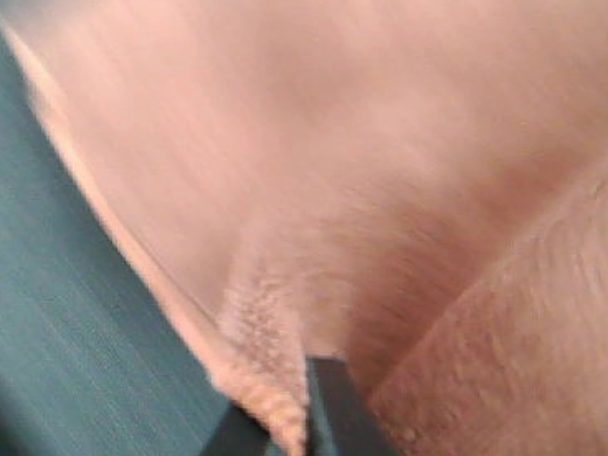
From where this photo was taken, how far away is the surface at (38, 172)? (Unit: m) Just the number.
0.263
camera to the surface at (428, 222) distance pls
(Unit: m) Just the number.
0.259
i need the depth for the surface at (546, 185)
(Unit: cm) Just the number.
25.5
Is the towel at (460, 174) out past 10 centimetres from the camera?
Yes.
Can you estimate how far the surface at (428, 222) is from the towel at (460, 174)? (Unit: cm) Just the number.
1.8
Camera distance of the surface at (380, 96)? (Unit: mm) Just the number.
262
